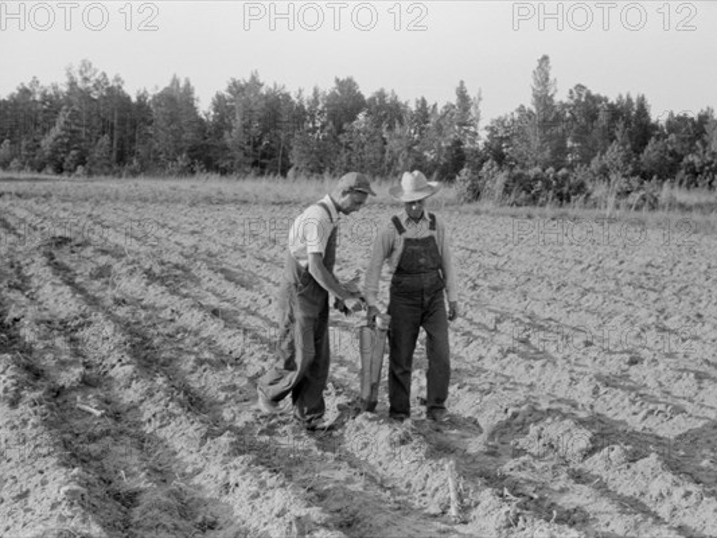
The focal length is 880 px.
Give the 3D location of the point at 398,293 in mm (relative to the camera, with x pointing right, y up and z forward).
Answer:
(287, -177, 6261)

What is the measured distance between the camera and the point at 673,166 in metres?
30.7

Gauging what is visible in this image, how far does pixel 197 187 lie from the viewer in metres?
24.4

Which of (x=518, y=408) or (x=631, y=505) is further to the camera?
(x=518, y=408)

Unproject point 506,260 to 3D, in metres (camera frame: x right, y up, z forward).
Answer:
(2.14, 0.13, 12.75)

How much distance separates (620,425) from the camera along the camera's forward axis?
6.36m

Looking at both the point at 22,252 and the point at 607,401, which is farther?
the point at 22,252

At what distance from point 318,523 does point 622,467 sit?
6.58 ft

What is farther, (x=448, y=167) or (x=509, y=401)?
(x=448, y=167)

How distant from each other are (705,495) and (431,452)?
1.62m

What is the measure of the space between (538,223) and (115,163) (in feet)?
110

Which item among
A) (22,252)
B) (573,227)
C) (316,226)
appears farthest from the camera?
(573,227)

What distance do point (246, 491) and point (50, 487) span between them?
104cm

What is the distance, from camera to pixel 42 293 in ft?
32.5

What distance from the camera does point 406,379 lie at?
6276 mm

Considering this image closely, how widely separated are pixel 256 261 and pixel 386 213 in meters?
6.62

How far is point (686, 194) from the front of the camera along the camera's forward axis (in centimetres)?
2002

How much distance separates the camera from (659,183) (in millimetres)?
22885

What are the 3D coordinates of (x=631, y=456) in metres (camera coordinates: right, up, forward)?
(1.69, -1.16, 5.43)

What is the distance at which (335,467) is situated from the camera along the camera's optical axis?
535cm

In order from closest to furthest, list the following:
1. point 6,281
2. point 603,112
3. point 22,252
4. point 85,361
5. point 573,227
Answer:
point 85,361, point 6,281, point 22,252, point 573,227, point 603,112

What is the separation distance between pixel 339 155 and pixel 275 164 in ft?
28.1

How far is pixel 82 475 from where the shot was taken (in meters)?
4.94
